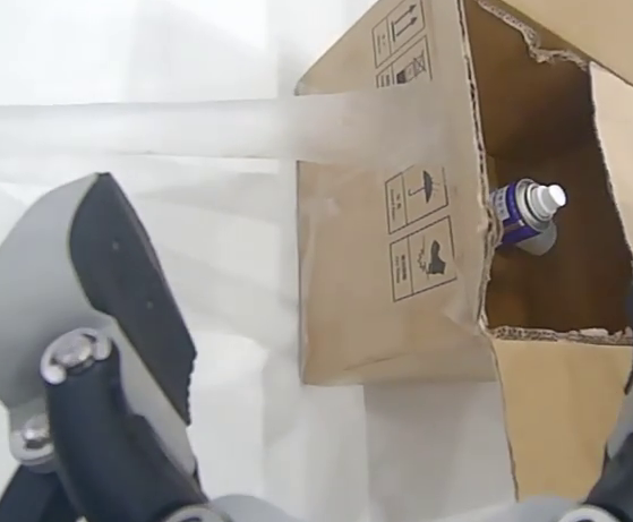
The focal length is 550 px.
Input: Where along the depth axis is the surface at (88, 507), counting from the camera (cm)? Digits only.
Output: 7.3
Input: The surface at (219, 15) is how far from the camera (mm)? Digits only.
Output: 417
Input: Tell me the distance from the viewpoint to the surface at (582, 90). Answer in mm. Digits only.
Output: 432
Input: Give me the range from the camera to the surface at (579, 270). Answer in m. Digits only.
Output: 0.486
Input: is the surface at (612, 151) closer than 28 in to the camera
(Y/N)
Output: Y
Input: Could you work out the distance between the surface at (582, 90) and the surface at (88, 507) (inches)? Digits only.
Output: 18.8
